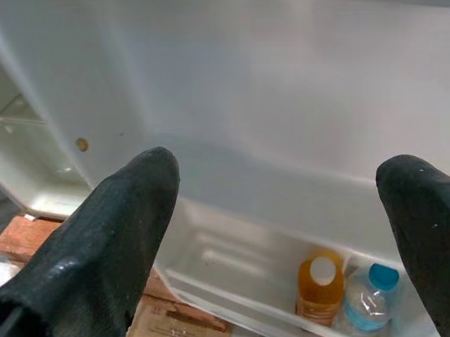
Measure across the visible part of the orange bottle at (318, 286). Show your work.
Physical size ~ 5.7 cm
Endpoints: (298, 285), (343, 288)
Size in the image = sqrt((343 - 298)**2 + (288 - 285)**2) = 45 px
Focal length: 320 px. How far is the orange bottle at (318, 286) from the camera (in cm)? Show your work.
Depth = focal length * physical size / size in the image = 320 * 5.7 / 45 = 40.5 cm
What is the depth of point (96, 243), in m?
0.057
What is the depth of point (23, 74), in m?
0.223
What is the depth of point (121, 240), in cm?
6.3
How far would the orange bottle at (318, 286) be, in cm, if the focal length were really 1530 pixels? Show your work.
Depth = focal length * physical size / size in the image = 1530 * 5.7 / 45 = 193.8 cm
